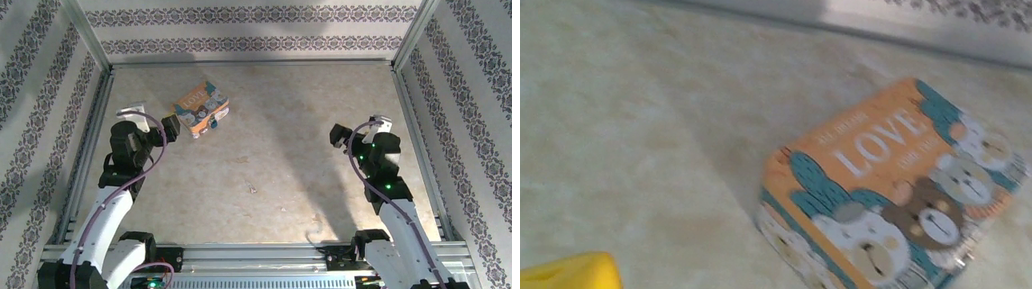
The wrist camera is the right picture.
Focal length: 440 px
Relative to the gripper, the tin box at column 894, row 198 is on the right.
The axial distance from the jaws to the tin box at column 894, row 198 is 170mm.
